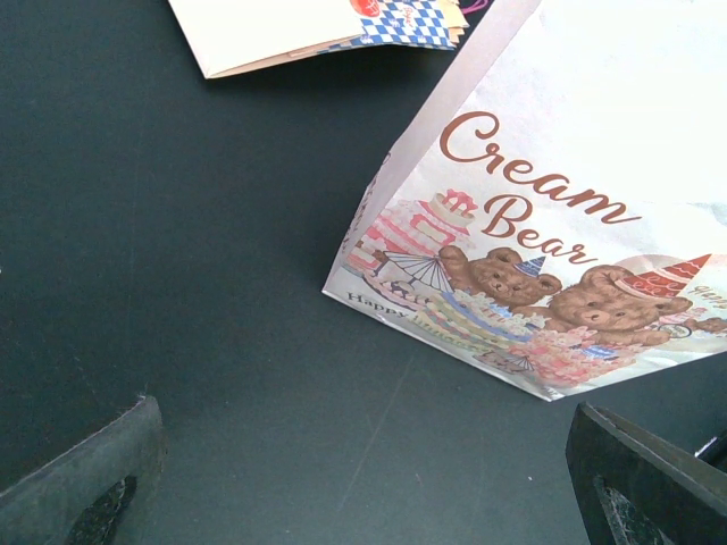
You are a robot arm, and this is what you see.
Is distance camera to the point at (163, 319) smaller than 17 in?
Yes
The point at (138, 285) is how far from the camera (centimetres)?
28.0 cm
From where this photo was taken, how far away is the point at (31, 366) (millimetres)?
240 mm
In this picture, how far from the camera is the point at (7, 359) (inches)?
9.3 in
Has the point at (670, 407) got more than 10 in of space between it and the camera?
Yes
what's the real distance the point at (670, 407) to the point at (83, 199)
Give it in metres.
0.526 m
